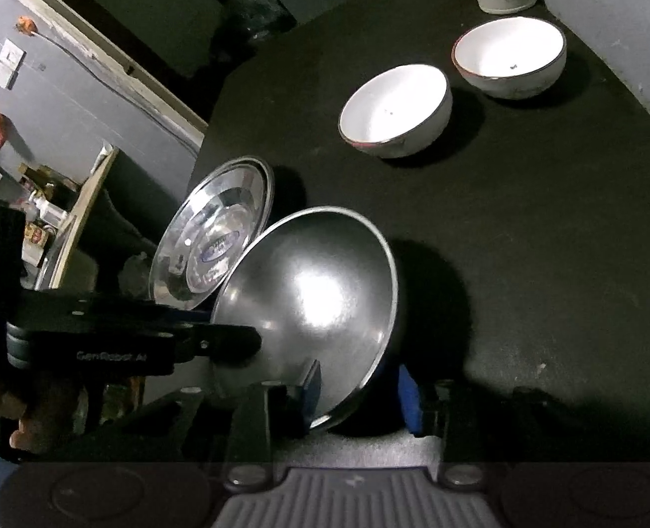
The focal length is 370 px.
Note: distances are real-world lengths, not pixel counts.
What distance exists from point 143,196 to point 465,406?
136.2 cm

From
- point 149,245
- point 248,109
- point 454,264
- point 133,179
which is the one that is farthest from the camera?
point 149,245

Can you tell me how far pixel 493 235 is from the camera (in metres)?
0.19

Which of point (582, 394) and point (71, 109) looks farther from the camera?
point (71, 109)

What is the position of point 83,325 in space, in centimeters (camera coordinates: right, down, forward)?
(-11.3, 2.7, 14.4)

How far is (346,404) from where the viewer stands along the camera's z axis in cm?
13.9

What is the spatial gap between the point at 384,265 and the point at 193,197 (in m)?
0.27

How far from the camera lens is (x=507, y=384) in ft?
0.51

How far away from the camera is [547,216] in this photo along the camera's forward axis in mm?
178

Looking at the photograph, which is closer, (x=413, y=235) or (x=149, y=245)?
(x=413, y=235)

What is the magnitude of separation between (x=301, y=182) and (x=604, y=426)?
28.7 cm

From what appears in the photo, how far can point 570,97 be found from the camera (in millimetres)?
198

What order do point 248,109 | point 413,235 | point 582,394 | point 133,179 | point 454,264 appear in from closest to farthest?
point 582,394 → point 454,264 → point 413,235 → point 248,109 → point 133,179

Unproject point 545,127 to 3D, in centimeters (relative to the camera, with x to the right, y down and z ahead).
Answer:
(14.4, -9.3, 20.1)

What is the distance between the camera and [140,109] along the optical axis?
3.001 feet

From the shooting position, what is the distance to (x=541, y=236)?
0.578 feet

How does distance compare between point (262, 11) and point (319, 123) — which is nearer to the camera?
point (319, 123)

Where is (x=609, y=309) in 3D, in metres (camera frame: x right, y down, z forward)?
(0.137, 0.021, 0.139)

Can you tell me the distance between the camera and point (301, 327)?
19.9cm

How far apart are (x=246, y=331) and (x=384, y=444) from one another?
9.6 cm

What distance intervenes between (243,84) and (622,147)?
20.96 inches

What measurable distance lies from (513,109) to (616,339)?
0.568 ft

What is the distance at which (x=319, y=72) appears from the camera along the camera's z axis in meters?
0.40
